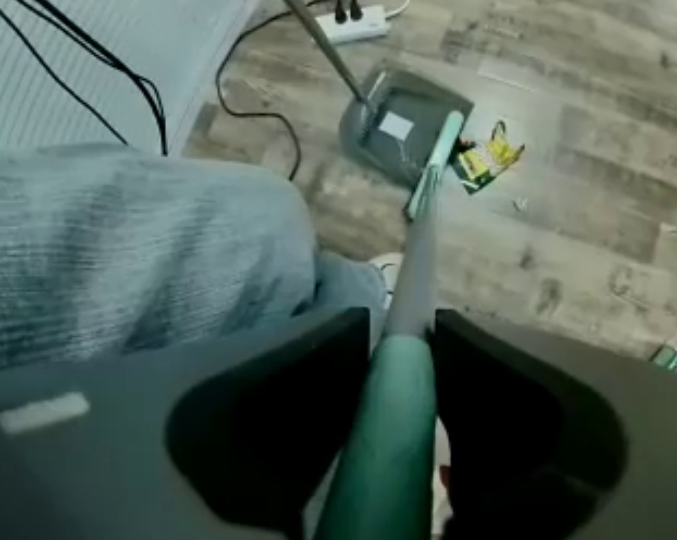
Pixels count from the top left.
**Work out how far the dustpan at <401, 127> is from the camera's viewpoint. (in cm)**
Approx. 69.5 centimeters.

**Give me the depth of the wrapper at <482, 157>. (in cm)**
Approx. 65.0 centimeters.

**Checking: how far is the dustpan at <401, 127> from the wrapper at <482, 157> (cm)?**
Approx. 20.2 centimeters.

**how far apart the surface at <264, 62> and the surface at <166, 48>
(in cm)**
Approx. 26.5 centimeters.

